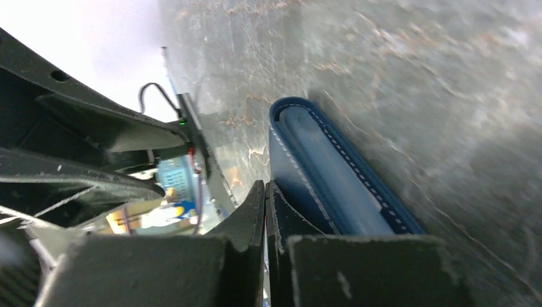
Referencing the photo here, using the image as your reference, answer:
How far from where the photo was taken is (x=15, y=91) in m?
0.162

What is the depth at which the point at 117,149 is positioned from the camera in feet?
0.669

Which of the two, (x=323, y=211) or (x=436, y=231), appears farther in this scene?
(x=323, y=211)

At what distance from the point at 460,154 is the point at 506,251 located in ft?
0.076

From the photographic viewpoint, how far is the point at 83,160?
0.195 metres

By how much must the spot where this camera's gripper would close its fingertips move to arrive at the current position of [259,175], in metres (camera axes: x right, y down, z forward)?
(-0.006, -0.001, 0.060)

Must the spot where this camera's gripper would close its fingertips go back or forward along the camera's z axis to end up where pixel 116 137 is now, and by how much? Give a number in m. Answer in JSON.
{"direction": "forward", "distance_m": 0.040}

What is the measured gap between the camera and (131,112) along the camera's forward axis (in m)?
0.170

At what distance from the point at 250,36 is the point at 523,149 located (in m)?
0.140

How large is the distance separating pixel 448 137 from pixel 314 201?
4.9 centimetres

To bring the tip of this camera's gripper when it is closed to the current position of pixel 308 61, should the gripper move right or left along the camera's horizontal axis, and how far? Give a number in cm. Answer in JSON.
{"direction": "right", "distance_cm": 1.7}

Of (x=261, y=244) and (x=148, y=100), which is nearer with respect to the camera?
(x=261, y=244)

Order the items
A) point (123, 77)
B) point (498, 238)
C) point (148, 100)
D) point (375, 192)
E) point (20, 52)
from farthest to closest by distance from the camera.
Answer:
point (148, 100) → point (123, 77) → point (20, 52) → point (375, 192) → point (498, 238)

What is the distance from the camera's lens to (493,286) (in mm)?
66

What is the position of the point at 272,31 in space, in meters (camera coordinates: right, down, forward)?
(0.001, -0.060, 0.134)

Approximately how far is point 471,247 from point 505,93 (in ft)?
0.126

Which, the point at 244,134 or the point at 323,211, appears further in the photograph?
the point at 244,134

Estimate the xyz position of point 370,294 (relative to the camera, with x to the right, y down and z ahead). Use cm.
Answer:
(1.1, 1.5, 3.0)

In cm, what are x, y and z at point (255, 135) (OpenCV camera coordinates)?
(-1.0, -1.3, 19.4)

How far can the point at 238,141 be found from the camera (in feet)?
0.791

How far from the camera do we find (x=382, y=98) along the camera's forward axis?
8.3 centimetres

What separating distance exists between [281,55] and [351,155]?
2.48 inches

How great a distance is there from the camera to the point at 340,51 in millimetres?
94

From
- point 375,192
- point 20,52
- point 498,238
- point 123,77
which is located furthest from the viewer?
point 123,77

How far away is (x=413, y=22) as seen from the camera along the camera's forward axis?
67mm

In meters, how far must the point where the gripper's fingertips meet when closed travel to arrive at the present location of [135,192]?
0.077

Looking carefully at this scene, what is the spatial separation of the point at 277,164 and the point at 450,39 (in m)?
0.084
